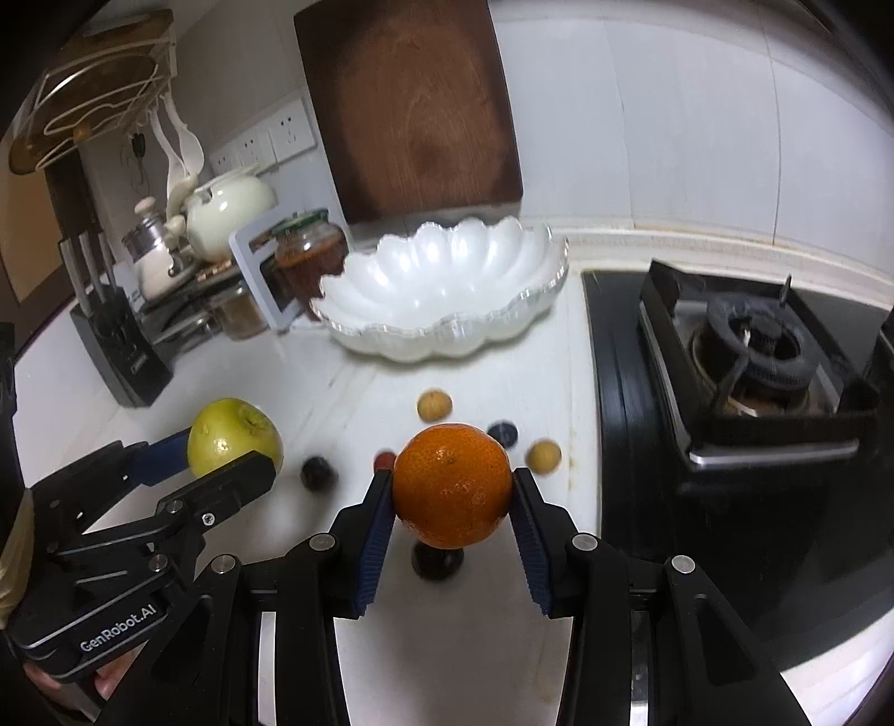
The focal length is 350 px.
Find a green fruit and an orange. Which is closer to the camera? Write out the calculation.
Green fruit: at (228, 429), depth ~ 12.4 cm
Orange: at (451, 485), depth ~ 10.4 cm
Compare the depths: 10.4 < 12.4
Closer: orange
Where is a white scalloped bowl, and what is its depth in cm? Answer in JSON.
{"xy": [439, 291], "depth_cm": 43.2}
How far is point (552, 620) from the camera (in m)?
0.15
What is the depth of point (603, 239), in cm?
41.8
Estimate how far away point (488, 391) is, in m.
0.29
